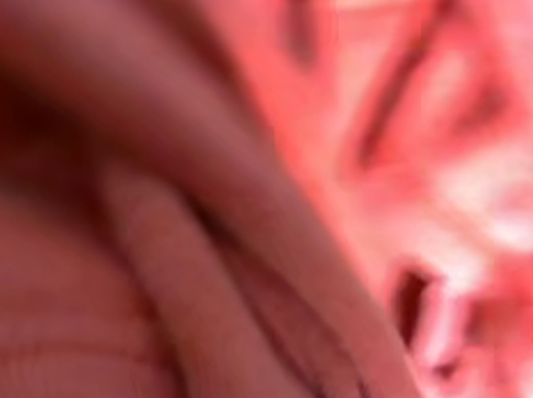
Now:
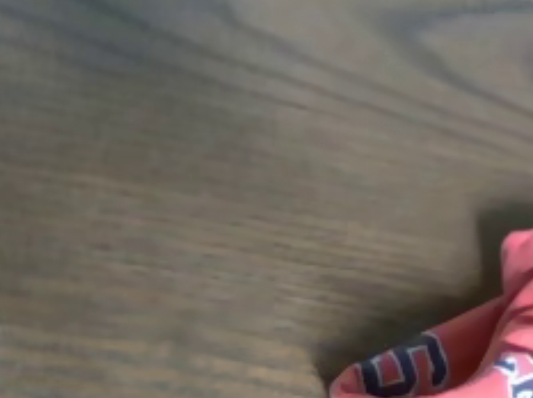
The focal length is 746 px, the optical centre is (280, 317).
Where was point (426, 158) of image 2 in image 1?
out of view
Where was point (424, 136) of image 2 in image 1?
out of view
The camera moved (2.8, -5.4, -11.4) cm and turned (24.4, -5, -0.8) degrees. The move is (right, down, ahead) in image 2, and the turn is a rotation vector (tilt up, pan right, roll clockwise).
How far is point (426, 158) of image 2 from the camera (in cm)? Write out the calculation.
In image 1: out of view, so can't triangulate
Estimated depth ≈ 39.0 cm
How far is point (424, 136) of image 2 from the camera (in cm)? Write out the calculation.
In image 1: out of view, so can't triangulate
Estimated depth ≈ 39.3 cm
